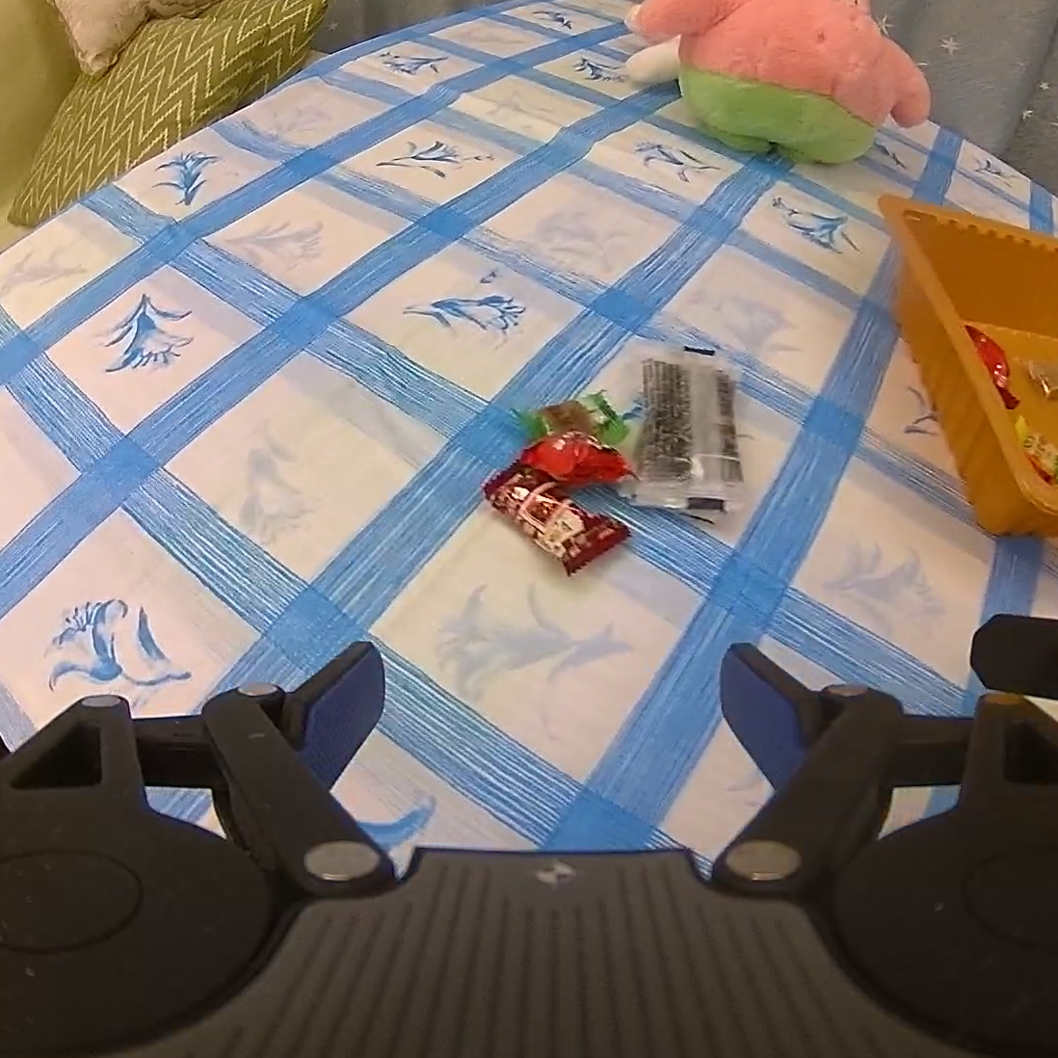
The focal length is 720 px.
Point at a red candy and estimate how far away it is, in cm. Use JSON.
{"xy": [574, 459], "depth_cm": 27.0}
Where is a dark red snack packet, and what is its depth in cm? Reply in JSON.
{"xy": [526, 493], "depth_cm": 26.8}
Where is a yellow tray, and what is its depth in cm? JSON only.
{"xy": [1045, 298], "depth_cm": 38.4}
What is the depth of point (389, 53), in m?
0.531
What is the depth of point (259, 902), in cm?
5.2
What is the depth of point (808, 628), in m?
0.264
